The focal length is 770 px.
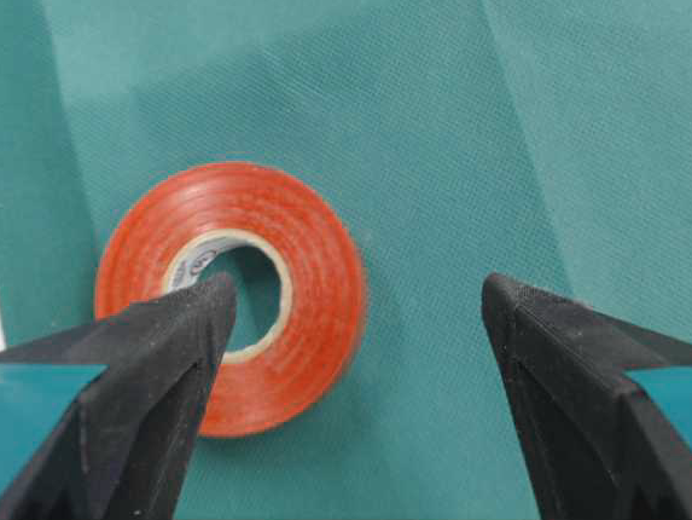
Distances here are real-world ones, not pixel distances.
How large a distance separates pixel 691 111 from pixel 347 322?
0.113m

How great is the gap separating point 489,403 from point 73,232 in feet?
0.437

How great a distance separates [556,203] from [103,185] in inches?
5.29

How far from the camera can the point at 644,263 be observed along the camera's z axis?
0.694 ft

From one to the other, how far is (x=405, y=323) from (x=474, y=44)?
0.276 ft

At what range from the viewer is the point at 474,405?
0.695ft

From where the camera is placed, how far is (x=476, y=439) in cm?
21.0

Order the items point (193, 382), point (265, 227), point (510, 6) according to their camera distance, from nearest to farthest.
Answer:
point (193, 382)
point (265, 227)
point (510, 6)

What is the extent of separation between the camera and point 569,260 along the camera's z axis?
21.4 cm

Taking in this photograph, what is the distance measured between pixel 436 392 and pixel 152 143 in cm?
11.3

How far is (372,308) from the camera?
21.9 centimetres

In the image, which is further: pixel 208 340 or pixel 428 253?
pixel 428 253

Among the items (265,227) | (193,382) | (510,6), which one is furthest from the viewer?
(510,6)

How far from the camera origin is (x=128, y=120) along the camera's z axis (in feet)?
0.774

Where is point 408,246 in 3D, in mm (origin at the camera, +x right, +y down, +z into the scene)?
(18, -4, 220)

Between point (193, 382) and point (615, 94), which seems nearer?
point (193, 382)

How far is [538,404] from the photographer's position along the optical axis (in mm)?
131

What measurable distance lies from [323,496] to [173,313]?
11.0 centimetres

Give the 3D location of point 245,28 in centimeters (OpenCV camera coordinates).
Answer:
(-3.1, -7.1, 23.5)

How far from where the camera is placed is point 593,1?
0.732ft

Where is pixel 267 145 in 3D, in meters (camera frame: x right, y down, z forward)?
(-0.023, -0.034, 0.229)

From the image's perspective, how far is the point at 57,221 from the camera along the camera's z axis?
23.4cm
